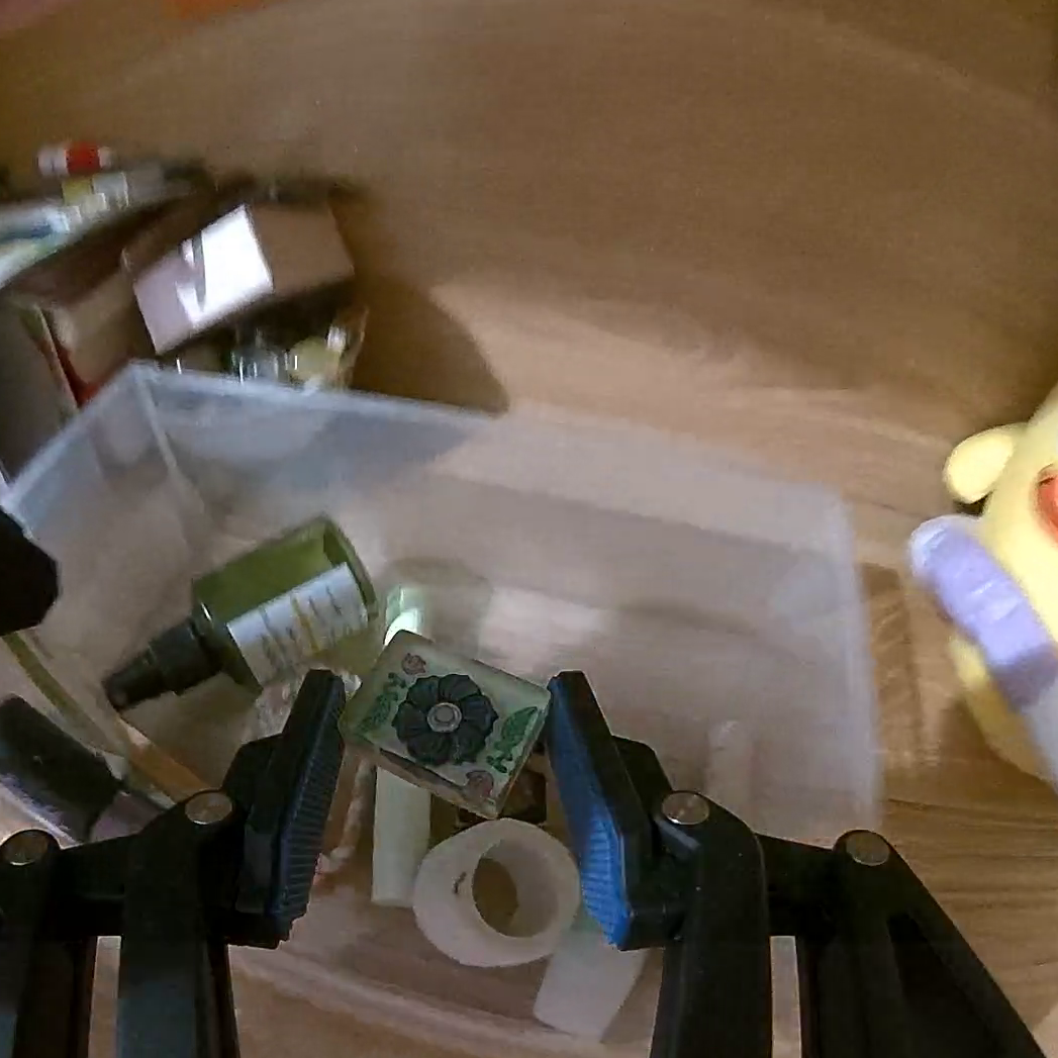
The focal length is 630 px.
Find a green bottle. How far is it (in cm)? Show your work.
Location: (271, 614)
Edge pixels: (206, 573), (262, 689)
Apparent size = √((262 - 206)² + (689 - 573)²) = 129 px
Real size ≈ 4.1 cm
Depth = focal length · real size / apparent size = 630 · 4.1 / 129 = 20.0 cm
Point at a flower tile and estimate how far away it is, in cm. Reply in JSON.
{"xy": [446, 722], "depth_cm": 11.3}
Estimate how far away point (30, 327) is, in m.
0.221
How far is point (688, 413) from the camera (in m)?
0.272
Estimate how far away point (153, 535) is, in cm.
24.2
